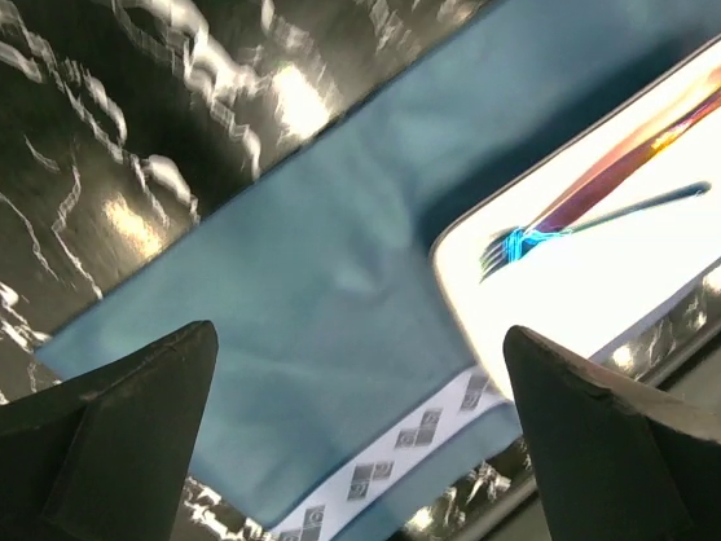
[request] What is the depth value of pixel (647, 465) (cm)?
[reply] 7.5
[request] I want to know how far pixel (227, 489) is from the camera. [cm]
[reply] 33.0
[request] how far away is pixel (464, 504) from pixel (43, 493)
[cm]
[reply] 40.4
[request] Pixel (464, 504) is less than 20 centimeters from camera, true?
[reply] no
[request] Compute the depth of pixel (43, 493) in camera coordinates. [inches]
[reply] 2.8
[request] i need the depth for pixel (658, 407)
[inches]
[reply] 3.4
